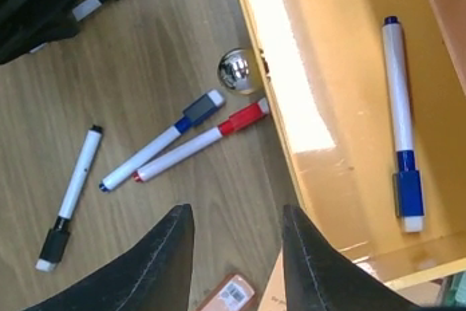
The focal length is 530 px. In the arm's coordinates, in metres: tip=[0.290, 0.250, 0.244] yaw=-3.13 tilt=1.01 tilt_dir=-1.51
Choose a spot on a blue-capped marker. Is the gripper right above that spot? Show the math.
Blue-capped marker: pixel (210, 99)
Where the gripper would land: (277, 221)
Error right in the picture ≈ -0.046 m
Error up in the picture ≈ 0.087 m
Picture right, in the arm's axes = (cos(yaw), sin(yaw)) = (cos(-3.13), sin(-3.13)) = (-1.000, -0.012)
Picture up, in the arm's axes = (-sin(yaw), cos(yaw)) = (0.012, -1.000)
Move = error right * picture right + error up * picture up = -0.046 * (-1.000, -0.012) + 0.087 * (0.012, -1.000) = (0.047, -0.086) m
New position = tip + move = (0.290, 0.250) + (0.047, -0.086) = (0.337, 0.164) m
Length of the move = sqrt(0.047^2 + (-0.086)^2) = 0.098 m
Lined up (within 0.02 m)? 0.098 >= 0.02, so no
